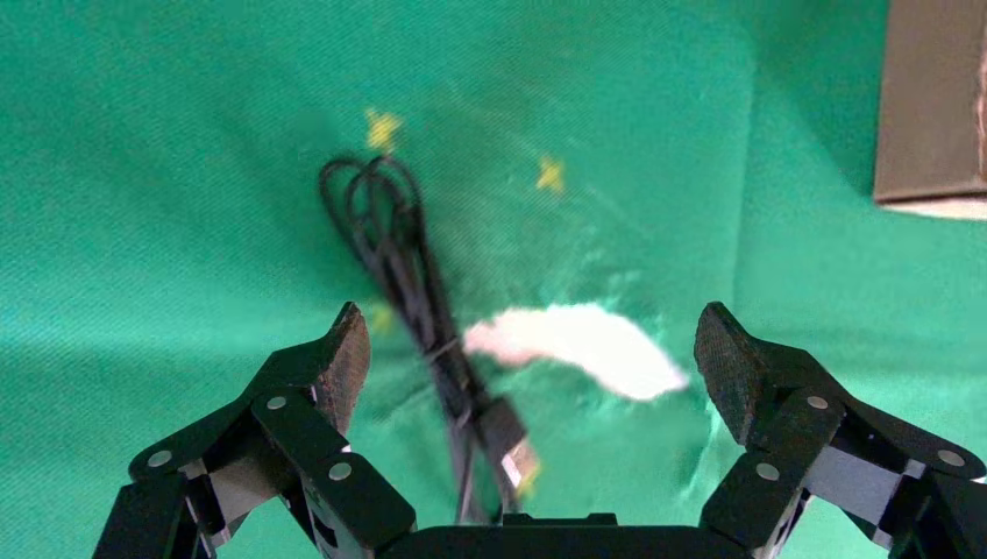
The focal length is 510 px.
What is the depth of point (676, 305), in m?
0.225
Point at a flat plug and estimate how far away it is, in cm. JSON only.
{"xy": [425, 316], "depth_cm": 19.5}
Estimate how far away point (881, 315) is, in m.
0.259
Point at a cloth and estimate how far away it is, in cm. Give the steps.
Location: (575, 347)
Opposite edges: (574, 367), (591, 302)
Size in the image = sqrt((591 - 574)^2 + (367 - 302)^2) = 67 px
Actual size: about 2.8 cm
Depth = focal length * actual size / size in the image = 510 * 2.8 / 67 = 21.3 cm
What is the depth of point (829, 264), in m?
0.247
